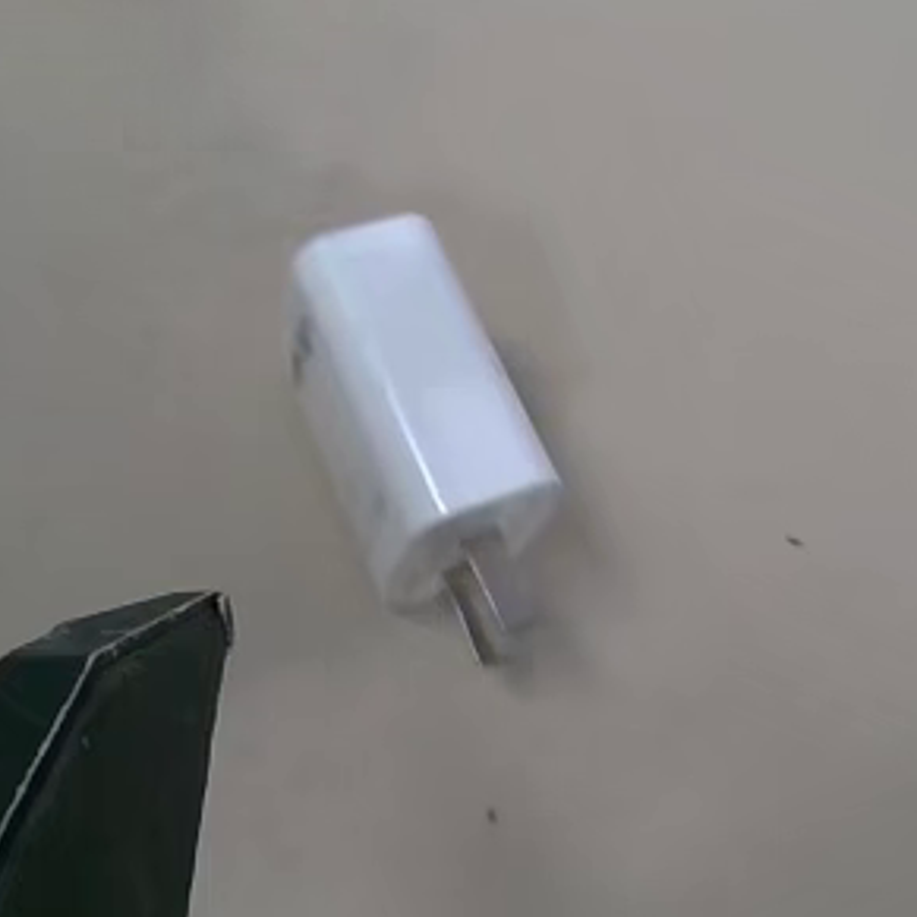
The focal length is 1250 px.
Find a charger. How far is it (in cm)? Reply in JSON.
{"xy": [423, 420], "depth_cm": 17.6}
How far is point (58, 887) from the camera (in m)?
0.066
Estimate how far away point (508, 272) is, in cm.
22.8
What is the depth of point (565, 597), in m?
0.204
